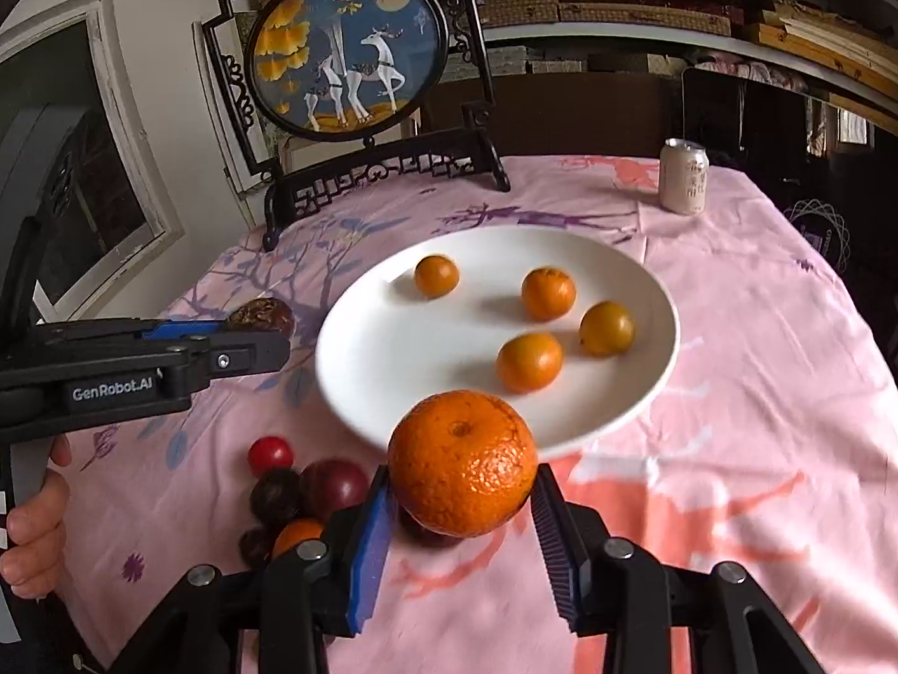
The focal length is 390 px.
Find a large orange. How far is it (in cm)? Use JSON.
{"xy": [463, 461], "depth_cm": 10.2}
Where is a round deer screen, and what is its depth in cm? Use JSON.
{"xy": [344, 56], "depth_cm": 41.2}
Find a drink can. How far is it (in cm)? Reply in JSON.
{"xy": [683, 175], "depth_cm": 37.8}
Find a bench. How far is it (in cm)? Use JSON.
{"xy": [790, 406], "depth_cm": 19.7}
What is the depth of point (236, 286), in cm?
47.4
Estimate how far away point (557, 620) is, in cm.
15.4
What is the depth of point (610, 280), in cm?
29.7
